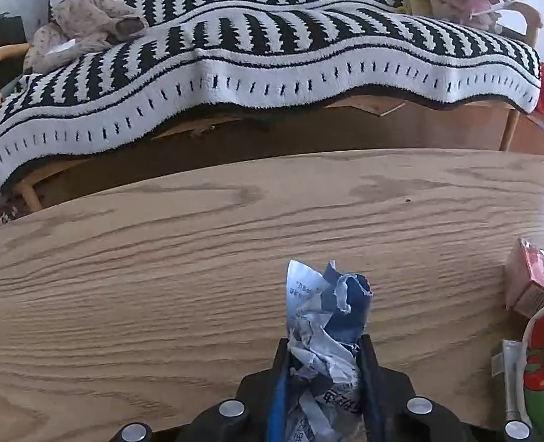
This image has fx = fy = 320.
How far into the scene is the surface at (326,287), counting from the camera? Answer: approximately 11 centimeters
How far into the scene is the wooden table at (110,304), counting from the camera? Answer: approximately 18 centimeters
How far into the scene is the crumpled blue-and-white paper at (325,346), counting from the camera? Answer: approximately 10 centimeters
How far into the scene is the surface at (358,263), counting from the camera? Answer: approximately 18 centimeters
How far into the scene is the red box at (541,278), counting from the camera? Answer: approximately 13 centimeters
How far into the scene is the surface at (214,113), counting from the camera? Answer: approximately 68 centimeters
